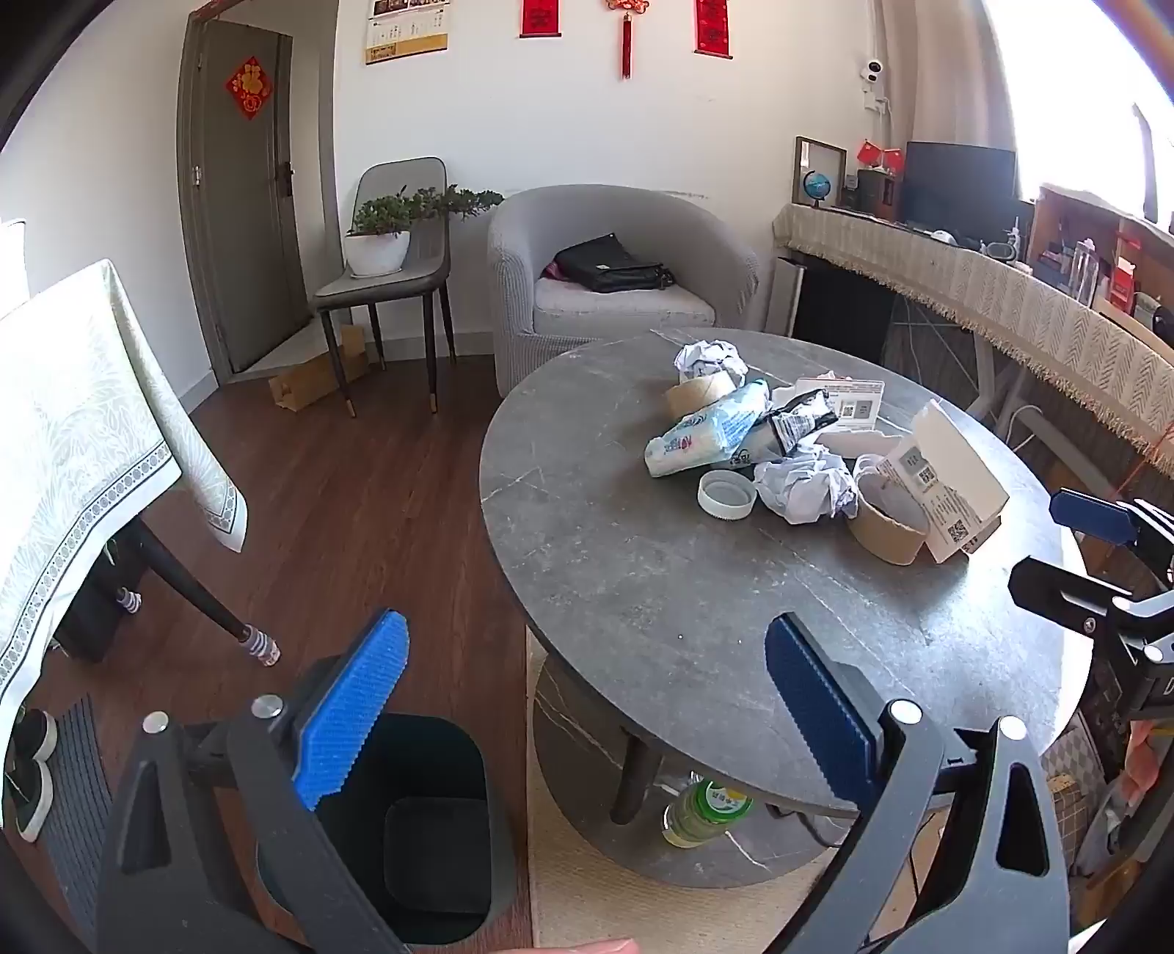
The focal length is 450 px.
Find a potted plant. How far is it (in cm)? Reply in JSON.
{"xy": [376, 243], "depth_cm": 111.1}
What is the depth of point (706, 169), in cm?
132.6
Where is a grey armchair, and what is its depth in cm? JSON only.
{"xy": [540, 316], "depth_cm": 105.4}
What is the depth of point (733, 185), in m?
1.362
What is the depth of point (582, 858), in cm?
44.6
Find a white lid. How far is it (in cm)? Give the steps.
Location: (727, 494)
Edges: (698, 485), (753, 504)
Size in pixels = sqrt((753 - 698)^2 + (504 - 485)^2) = 58 px
True size ≈ 3.2 cm
Distance = focal length * true size / size in pixels = 450 * 3.2 / 58 = 24.8 cm
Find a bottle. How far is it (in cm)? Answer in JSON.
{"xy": [703, 809], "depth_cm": 28.4}
